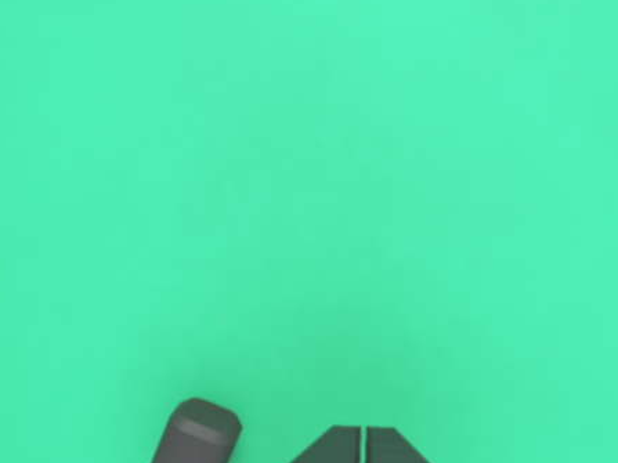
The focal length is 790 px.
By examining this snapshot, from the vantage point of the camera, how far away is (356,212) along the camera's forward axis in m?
0.264

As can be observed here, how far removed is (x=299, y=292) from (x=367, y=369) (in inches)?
1.39

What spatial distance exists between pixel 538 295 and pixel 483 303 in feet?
0.062

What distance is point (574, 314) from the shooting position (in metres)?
0.262

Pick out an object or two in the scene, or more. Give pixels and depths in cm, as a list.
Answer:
- charger (191, 458): 24.8 cm

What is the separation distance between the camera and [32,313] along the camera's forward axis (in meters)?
0.276

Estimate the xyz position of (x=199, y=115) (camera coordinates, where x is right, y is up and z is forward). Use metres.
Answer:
(-0.036, 0.038, 0.265)

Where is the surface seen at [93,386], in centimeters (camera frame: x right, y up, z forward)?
(-7.4, -5.4, 27.7)

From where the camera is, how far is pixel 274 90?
0.263 metres

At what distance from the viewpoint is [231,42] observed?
26.2 cm

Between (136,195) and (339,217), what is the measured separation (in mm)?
69

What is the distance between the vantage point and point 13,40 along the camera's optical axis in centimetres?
26.8

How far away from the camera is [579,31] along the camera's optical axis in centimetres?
25.3

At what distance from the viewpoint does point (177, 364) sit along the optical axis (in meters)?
0.274
